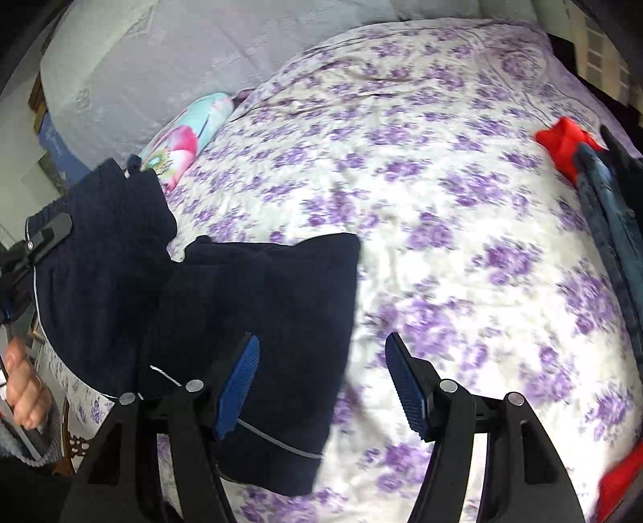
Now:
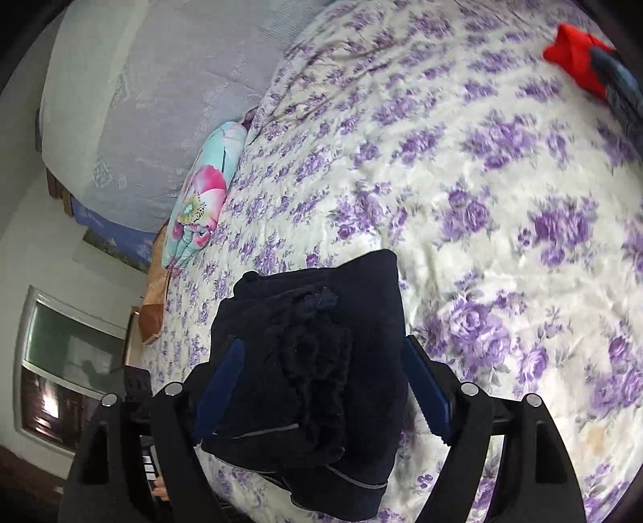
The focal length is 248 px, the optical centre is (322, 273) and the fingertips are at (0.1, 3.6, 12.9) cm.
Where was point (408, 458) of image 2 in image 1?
[353, 433]
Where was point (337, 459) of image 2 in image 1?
[276, 428]
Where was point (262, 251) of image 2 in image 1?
[221, 220]
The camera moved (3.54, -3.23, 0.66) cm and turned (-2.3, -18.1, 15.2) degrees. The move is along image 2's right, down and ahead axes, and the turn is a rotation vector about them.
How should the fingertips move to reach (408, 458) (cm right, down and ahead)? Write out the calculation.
In image 1: (353, 433)
Lens distortion: too large to triangulate
Depth by eye: about 12.1 cm
Right of the camera: about 5.6 cm
Down from the camera: about 12.0 cm
Offset = (right, down, depth) - fingertips = (5.6, 12.0, 12.1) - (0.1, 3.6, 12.9) = (5.5, 8.4, -0.8) cm
Between the fingers? no
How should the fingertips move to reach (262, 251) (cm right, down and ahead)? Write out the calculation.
In image 1: (221, 220)
Lens distortion: too large to triangulate
Depth by eye: about 37.1 cm
Right of the camera: about -9.2 cm
Down from the camera: about -3.3 cm
Offset = (right, down, depth) - fingertips = (-9.2, -3.3, 37.1) - (0.1, 3.6, 12.9) = (-9.3, -6.9, 24.2) cm
Between the fingers? no
